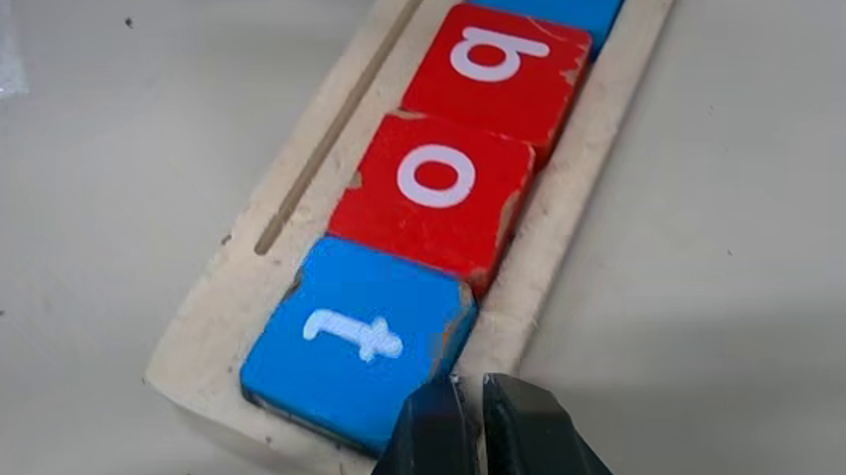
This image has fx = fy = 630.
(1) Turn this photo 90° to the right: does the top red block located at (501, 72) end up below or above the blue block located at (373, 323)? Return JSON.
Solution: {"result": "below"}
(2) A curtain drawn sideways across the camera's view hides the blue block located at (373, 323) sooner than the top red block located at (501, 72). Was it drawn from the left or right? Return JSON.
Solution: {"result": "left"}
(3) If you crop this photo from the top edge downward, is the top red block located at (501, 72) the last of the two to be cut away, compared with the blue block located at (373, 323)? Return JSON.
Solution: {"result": "no"}
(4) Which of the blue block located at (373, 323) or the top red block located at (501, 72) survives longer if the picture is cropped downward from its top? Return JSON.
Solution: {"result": "the blue block"}
